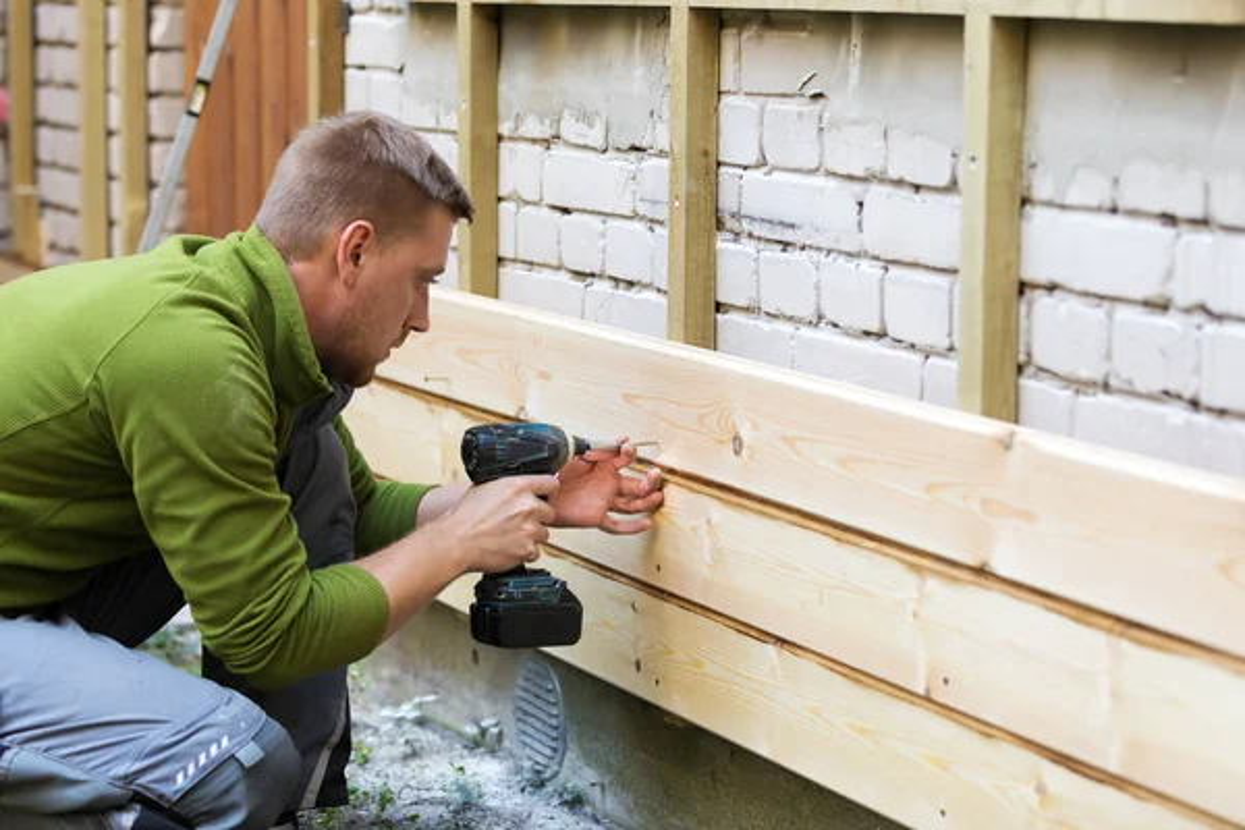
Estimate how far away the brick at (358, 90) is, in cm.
453.5
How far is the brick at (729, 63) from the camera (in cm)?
331.1
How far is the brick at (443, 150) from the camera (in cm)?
422.1
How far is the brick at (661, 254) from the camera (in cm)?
356.2
